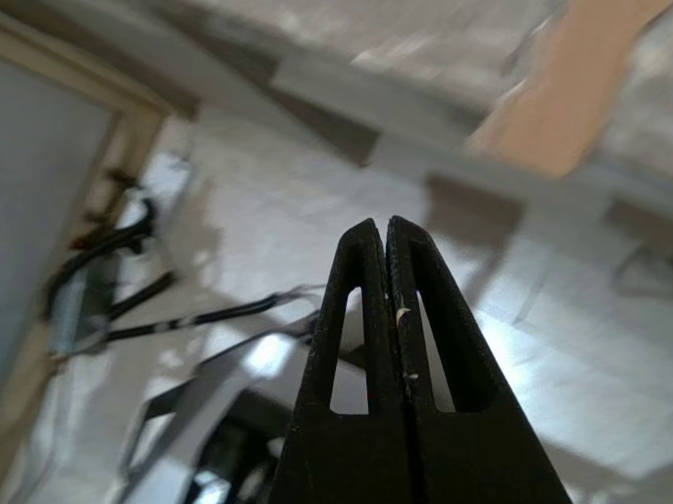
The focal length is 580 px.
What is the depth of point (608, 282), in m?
0.95
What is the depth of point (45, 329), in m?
1.21
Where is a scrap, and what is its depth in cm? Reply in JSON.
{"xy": [592, 60], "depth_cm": 16.1}
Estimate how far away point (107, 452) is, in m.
1.27
